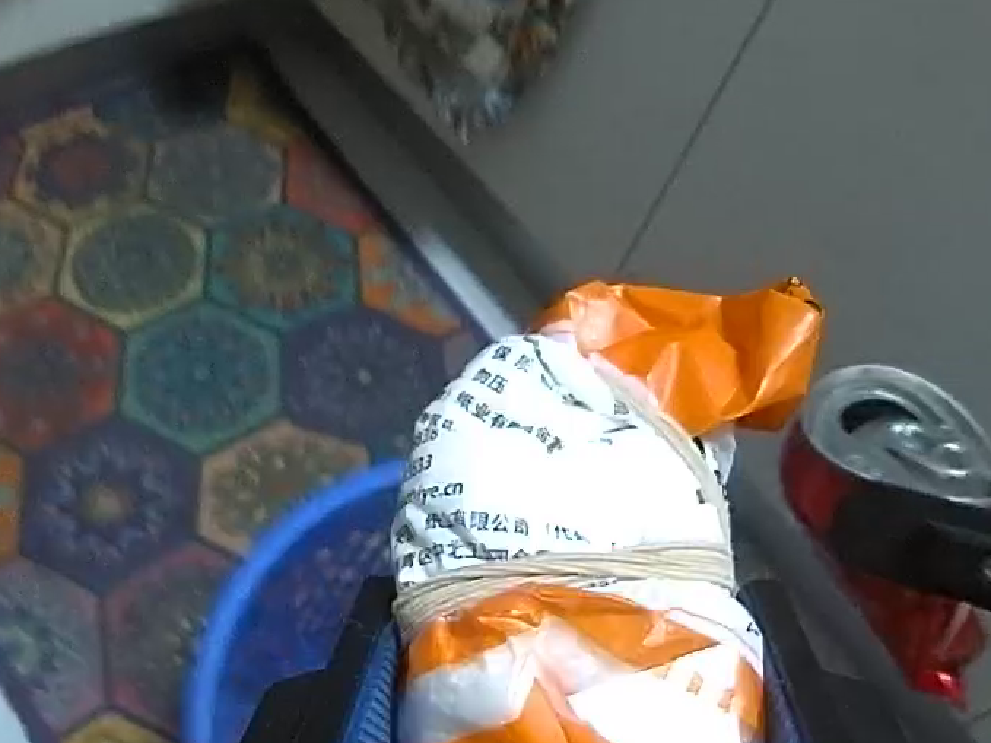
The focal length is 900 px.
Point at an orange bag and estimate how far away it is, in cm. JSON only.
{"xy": [580, 708], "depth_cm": 9.1}
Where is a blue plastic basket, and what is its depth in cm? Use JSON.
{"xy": [280, 609], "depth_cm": 37.2}
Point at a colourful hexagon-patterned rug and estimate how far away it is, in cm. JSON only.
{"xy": [135, 307], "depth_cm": 66.3}
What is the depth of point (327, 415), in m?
0.669
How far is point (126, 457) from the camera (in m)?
0.592
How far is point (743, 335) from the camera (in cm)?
13.1
